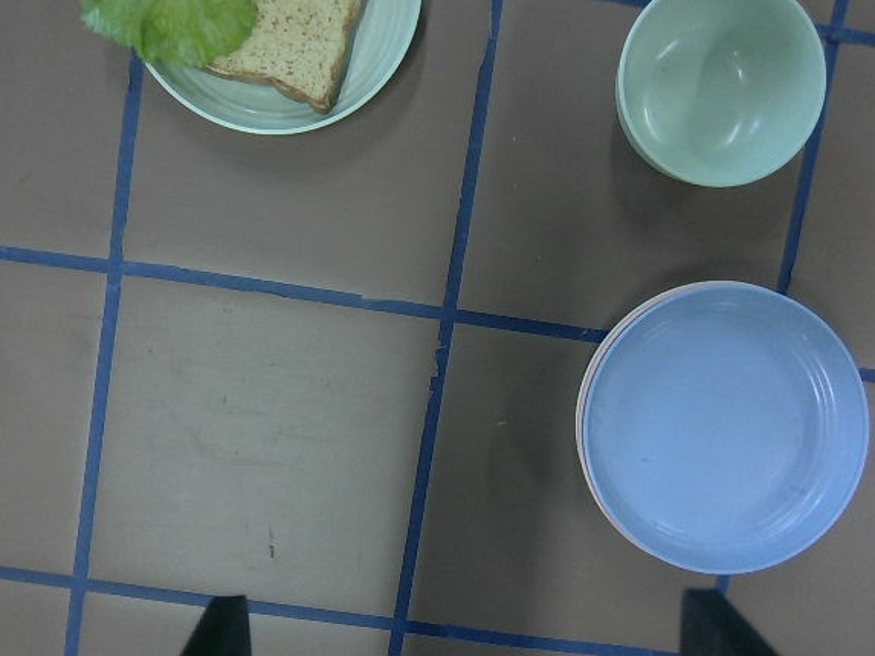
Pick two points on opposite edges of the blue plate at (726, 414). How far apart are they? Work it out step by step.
Physical size ~ 20.9 cm
Opposite edges: (723, 282), (723, 572)
Size in pixels = 572 - 282 = 290 px
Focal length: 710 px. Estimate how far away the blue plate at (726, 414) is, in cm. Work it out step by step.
Distance = focal length * physical size / size in pixels = 710 * 20.9 / 290 = 51.2 cm
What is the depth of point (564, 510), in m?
0.537
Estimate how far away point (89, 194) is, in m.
0.504
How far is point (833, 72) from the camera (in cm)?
51.0
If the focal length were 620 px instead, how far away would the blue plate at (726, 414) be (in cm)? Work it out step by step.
Distance = focal length * physical size / size in pixels = 620 * 20.9 / 290 = 44.7 cm
